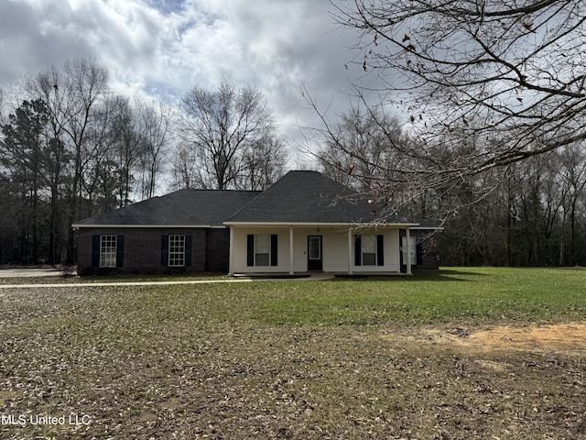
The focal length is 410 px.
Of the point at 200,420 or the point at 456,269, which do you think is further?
the point at 456,269

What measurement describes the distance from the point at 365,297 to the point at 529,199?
33.1 metres

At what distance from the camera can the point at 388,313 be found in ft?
30.8

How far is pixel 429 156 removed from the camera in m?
4.58

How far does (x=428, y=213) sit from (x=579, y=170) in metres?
39.4

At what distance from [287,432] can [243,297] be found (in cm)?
864

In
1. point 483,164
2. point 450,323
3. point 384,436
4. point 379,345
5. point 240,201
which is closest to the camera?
point 384,436

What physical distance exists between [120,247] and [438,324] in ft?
55.0

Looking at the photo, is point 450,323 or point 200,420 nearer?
point 200,420

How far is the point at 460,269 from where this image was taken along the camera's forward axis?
26516 mm

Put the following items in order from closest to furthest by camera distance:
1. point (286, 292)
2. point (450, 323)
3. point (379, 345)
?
point (379, 345), point (450, 323), point (286, 292)

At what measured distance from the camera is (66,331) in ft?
25.7

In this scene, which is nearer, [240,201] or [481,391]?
[481,391]

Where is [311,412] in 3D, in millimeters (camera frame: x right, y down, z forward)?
(188, 1918, 4109)

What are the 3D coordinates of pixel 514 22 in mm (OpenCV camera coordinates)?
(2306, -2058, 4285)

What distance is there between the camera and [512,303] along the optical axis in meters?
11.0

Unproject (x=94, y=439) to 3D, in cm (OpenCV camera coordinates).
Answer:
(-170, 188, 353)

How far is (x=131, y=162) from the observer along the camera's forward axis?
38188 mm

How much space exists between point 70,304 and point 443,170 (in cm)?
1071

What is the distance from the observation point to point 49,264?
32.2 meters

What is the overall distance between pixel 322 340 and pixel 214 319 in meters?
2.92

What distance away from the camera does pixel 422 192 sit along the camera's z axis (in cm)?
454

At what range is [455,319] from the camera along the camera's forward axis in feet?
29.1
